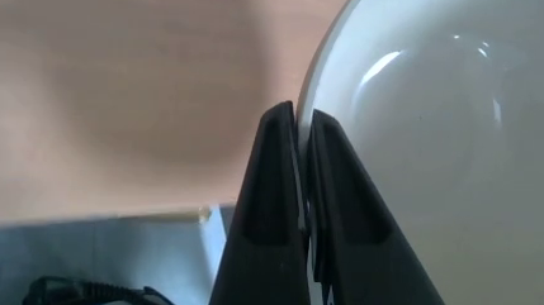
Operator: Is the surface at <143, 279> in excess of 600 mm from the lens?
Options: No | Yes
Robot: Yes
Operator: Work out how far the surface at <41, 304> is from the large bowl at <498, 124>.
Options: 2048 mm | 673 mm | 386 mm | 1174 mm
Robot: 673 mm
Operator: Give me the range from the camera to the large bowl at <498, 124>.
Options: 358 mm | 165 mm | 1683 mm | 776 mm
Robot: 165 mm
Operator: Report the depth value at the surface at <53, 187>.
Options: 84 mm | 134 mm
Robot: 134 mm
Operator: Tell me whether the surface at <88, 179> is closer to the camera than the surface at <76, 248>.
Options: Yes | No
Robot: Yes
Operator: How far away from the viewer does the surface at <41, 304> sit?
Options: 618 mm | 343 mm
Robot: 618 mm
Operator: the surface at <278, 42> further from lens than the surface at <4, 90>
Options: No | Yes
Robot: Yes
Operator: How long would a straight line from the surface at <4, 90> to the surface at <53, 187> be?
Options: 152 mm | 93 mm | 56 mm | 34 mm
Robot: 34 mm
